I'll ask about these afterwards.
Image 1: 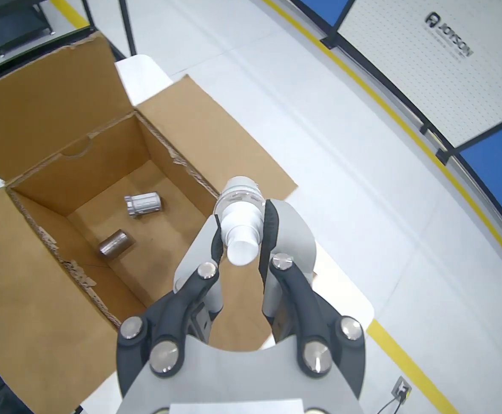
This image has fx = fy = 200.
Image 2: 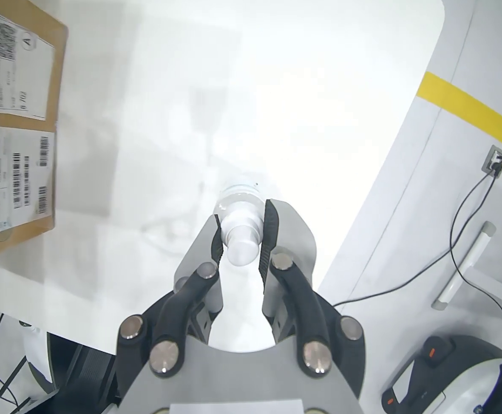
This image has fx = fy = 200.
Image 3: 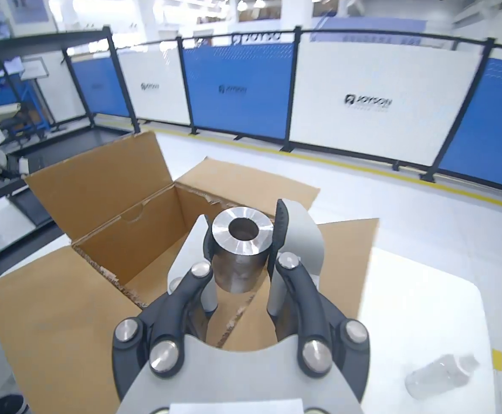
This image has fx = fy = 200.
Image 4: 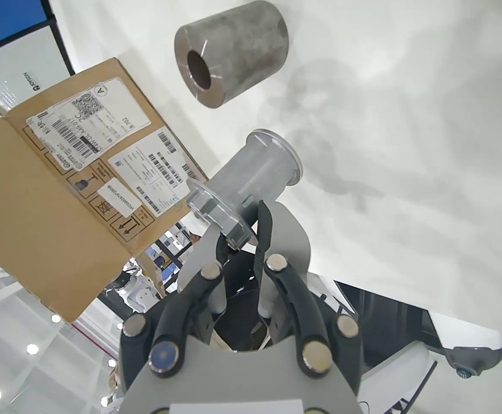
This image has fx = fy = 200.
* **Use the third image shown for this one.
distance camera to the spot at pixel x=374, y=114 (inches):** 75.9
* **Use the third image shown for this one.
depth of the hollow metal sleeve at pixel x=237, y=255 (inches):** 4.1
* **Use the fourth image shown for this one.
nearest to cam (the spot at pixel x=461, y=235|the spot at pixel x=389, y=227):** spot at pixel x=461, y=235
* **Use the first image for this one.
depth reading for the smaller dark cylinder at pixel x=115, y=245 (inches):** 15.2
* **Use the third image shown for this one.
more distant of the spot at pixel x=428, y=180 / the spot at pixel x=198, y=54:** spot at pixel x=198, y=54
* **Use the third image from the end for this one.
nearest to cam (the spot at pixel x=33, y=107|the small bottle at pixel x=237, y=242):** small bottle at pixel x=237, y=242
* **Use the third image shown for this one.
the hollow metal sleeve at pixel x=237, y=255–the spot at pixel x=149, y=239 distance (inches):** 15.6
